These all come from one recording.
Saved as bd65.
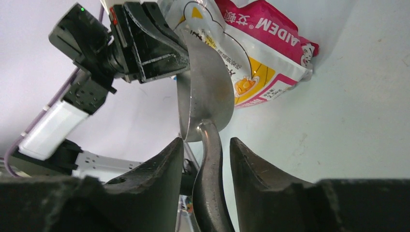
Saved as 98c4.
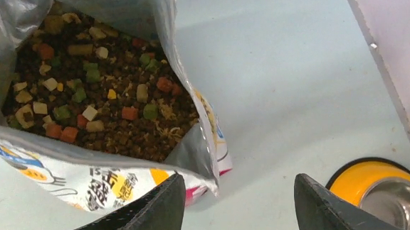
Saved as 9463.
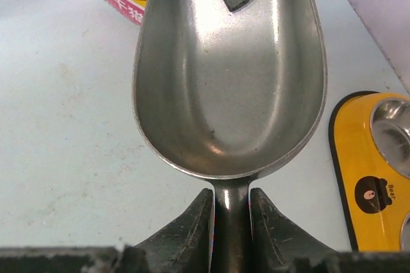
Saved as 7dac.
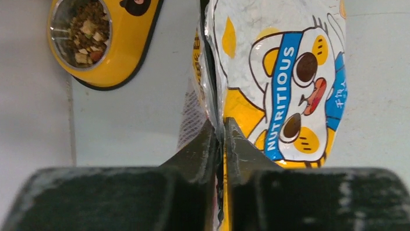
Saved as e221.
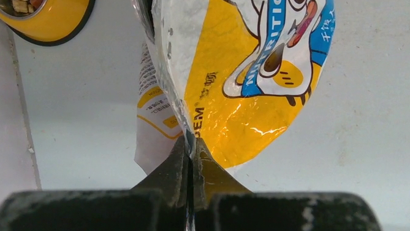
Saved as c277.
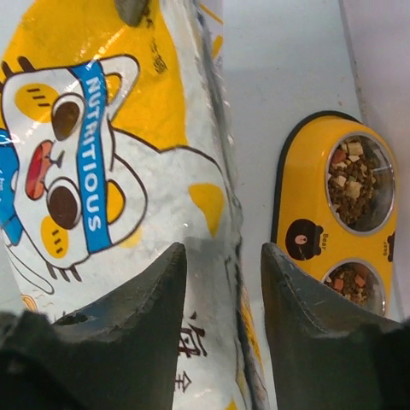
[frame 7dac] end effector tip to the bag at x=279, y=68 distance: 59 millimeters
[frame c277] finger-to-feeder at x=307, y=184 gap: 335 millimeters
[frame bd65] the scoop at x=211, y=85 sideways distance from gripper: right by 4 millimeters
